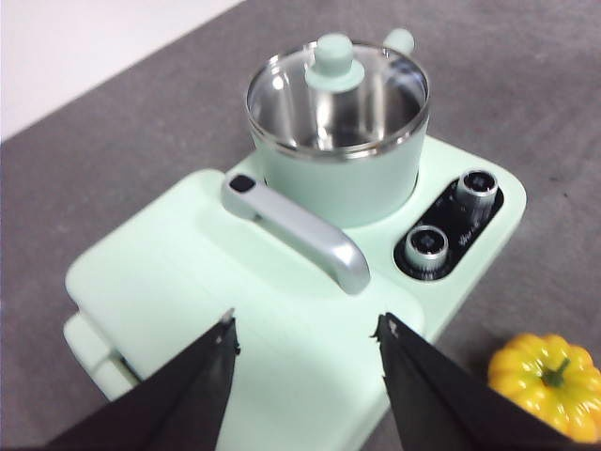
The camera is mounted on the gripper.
Suppose someone pokes the pumpkin @ (547, 383) so it slides right in the picture; does it go away from the centre or toward the centre of the frame?

Away from the centre.

Suppose the planner mirrors the frame horizontally. Which side, left or right, holds the pumpkin @ (547, 383)?

Left.

